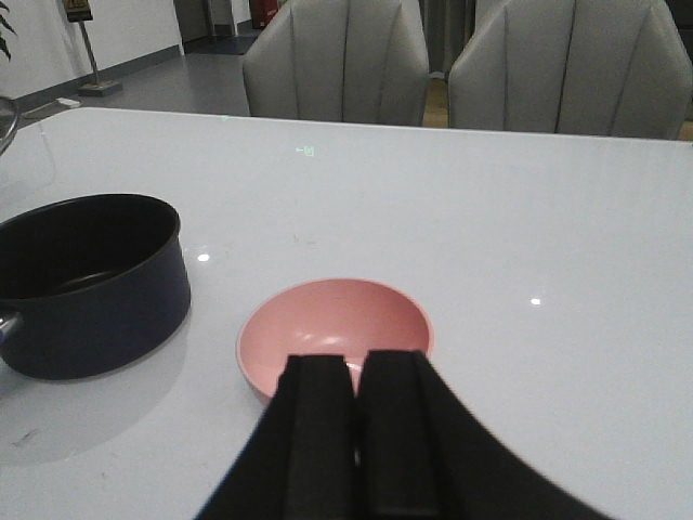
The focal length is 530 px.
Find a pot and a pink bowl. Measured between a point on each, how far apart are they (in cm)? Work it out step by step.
Pot: pixel (94, 287), depth: about 38.1 cm
Pink bowl: pixel (348, 316), depth: about 42.3 cm
Gap across the image: about 18.2 cm
Depth gap = 42.3 - 38.1 = 4.2 cm
Total distance = sqrt(gap across the image^2 + depth gap^2) = sqrt(18.2^2 + 4.2^2) = 18.7 cm
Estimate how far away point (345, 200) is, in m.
0.676
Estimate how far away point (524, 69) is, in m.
1.174
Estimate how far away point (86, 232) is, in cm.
51.7
